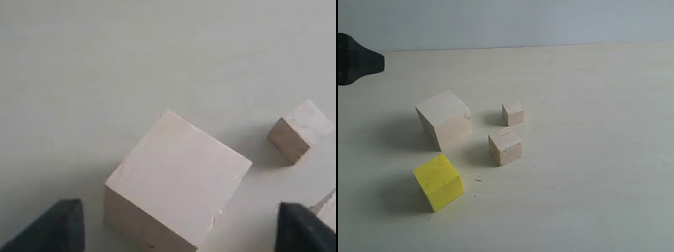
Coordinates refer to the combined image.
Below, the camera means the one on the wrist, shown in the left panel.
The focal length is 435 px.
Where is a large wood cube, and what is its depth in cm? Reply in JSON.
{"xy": [175, 190], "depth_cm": 30.6}
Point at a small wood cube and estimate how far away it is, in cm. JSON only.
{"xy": [300, 129], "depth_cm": 40.2}
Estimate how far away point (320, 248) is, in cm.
9.1
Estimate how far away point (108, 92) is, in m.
0.437
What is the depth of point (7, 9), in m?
0.474
